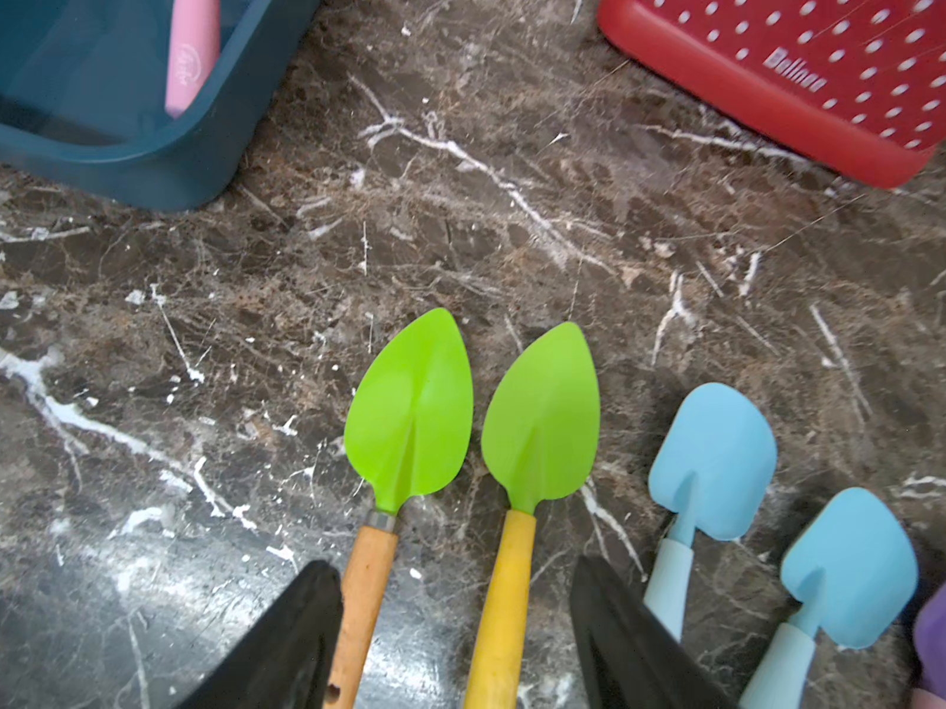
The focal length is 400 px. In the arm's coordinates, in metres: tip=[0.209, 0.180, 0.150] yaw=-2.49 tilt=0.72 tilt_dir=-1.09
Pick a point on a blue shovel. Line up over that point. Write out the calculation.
Blue shovel: at (716, 461)
Going straight down, the gripper lands at: (422, 508)
Gap right in the picture: about 0.181 m
Gap up in the picture: about 0.026 m
Picture right, in the arm's axes = (cos(yaw), sin(yaw)) = (cos(-2.49), sin(-2.49)) = (-0.795, -0.606)
Picture up, in the arm's axes = (-sin(yaw), cos(yaw)) = (0.606, -0.795)
Move = gap right * picture right + gap up * picture up = 0.181 * (-0.795, -0.606) + 0.026 * (0.606, -0.795) = (-0.128, -0.130) m
New position = tip + move = (0.209, 0.180) + (-0.128, -0.130) = (0.081, 0.050) m
Distance to move = sqrt((-0.128)^2 + (-0.130)^2) = 0.182 m
Already lined up (within 0.02 m)? 0.182 >= 0.02, so no
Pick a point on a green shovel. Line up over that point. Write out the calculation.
Green shovel: at (412, 405)
Going straight down, the gripper lands at: (422, 508)
Gap right in the picture: about -0.008 m
Gap up in the picture: about 0.055 m
Picture right, in the arm's axes = (cos(yaw), sin(yaw)) = (cos(-2.49), sin(-2.49)) = (-0.795, -0.606)
Picture up, in the arm's axes = (-sin(yaw), cos(yaw)) = (0.606, -0.795)
Move = gap right * picture right + gap up * picture up = -0.008 * (-0.795, -0.606) + 0.055 * (0.606, -0.795) = (0.040, -0.039) m
New position = tip + move = (0.209, 0.180) + (0.040, -0.039) = (0.249, 0.141) m
Distance to move = sqrt(0.040^2 + (-0.039)^2) = 0.056 m
Already lined up (within 0.02 m)? 0.056 >= 0.02, so no
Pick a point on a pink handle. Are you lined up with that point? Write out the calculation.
Pink handle: at (195, 23)
Going straight down, the gripper lands at: (422, 508)
Gap right in the picture: about -0.139 m
Gap up in the picture: about 0.250 m
Picture right, in the arm's axes = (cos(yaw), sin(yaw)) = (cos(-2.49), sin(-2.49)) = (-0.795, -0.606)
Picture up, in the arm's axes = (-sin(yaw), cos(yaw)) = (0.606, -0.795)
Move = gap right * picture right + gap up * picture up = -0.139 * (-0.795, -0.606) + 0.250 * (0.606, -0.795) = (0.262, -0.115) m
New position = tip + move = (0.209, 0.180) + (0.262, -0.115) = (0.471, 0.065) m
Distance to move = sqrt(0.262^2 + (-0.115)^2) = 0.286 m
Lined up (within 0.02 m)? 0.286 >= 0.02, so no
